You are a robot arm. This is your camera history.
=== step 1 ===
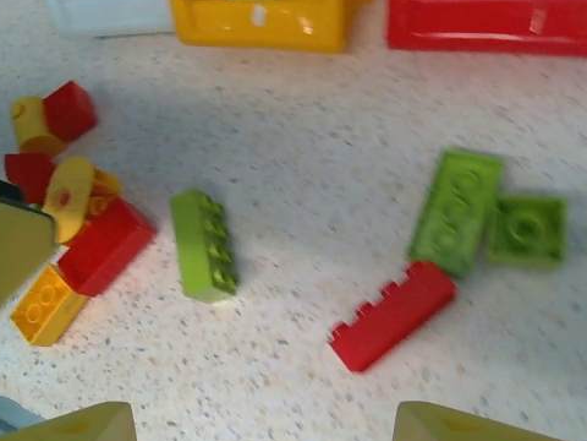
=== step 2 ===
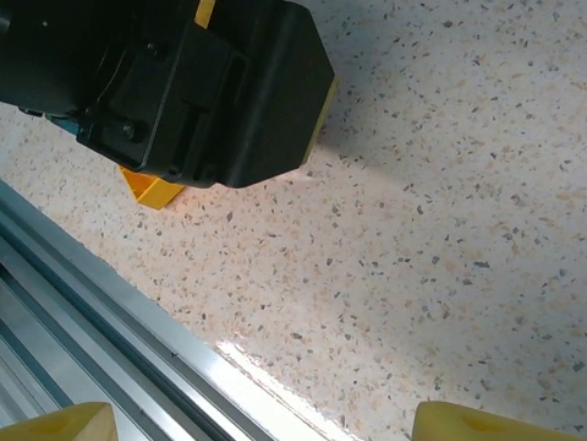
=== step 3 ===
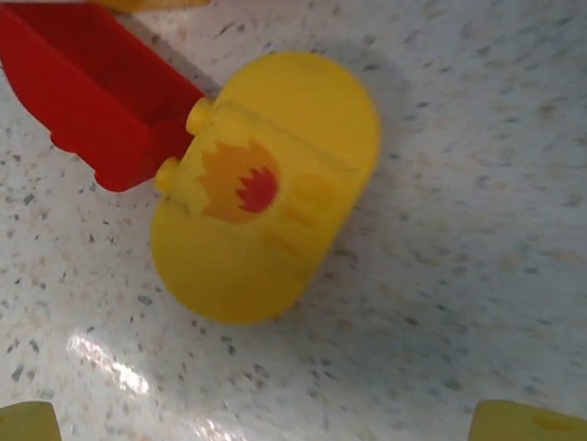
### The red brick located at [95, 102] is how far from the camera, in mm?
106 mm

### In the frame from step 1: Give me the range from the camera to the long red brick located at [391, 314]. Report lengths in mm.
230 mm

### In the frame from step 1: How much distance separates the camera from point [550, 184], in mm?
257 mm

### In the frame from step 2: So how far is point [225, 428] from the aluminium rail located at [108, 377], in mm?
84 mm

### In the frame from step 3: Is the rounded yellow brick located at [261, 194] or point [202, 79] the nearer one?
the rounded yellow brick located at [261, 194]

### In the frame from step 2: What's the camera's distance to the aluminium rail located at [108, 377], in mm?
264 mm

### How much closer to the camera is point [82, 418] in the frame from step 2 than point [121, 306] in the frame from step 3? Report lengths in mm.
61 mm

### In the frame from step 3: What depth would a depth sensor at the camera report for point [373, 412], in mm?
134 mm

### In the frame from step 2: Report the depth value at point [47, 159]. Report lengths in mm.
333 mm

